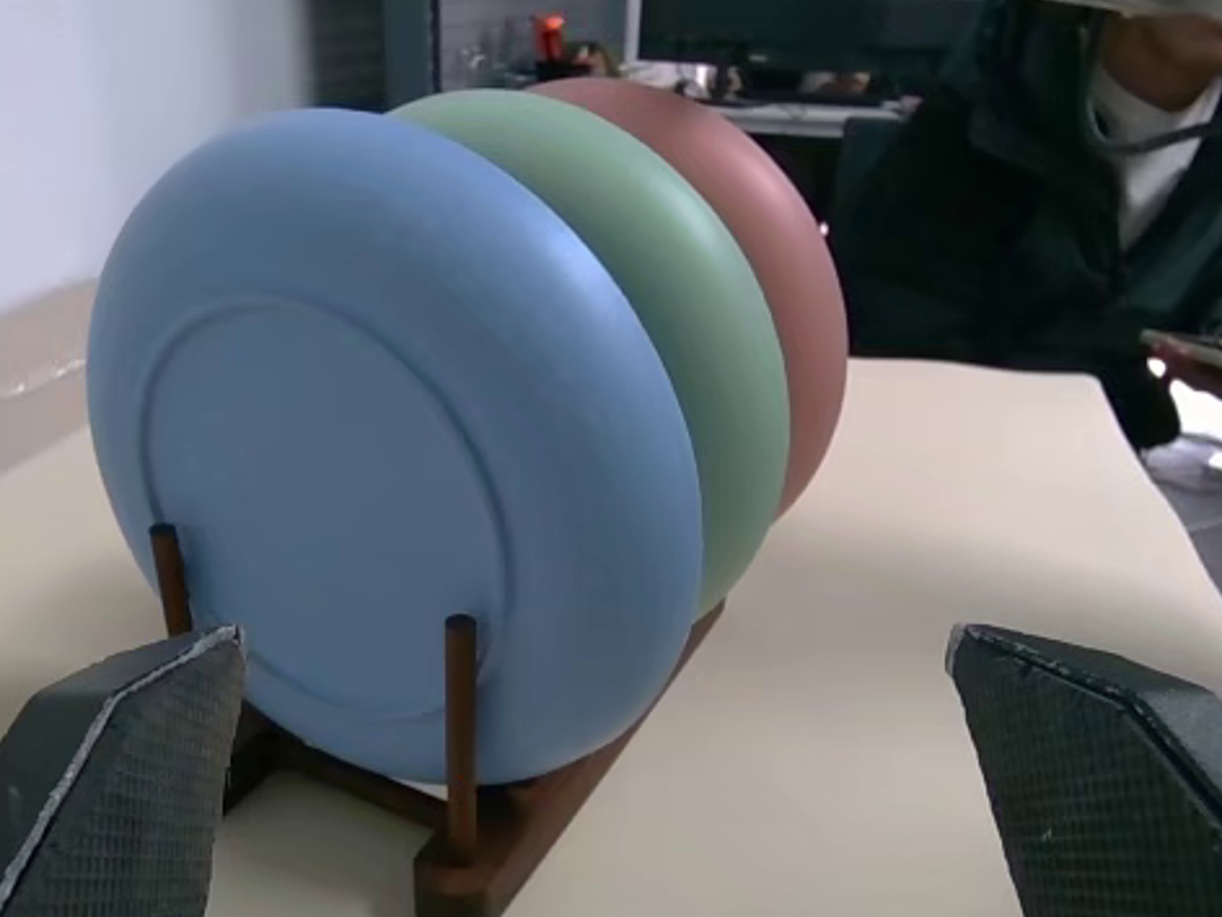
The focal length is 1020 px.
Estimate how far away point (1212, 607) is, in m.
0.430
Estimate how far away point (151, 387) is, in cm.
25.8
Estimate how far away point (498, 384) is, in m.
0.211
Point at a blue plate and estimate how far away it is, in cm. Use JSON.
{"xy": [387, 397], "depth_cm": 22.3}
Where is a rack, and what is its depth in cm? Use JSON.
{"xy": [495, 832], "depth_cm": 28.6}
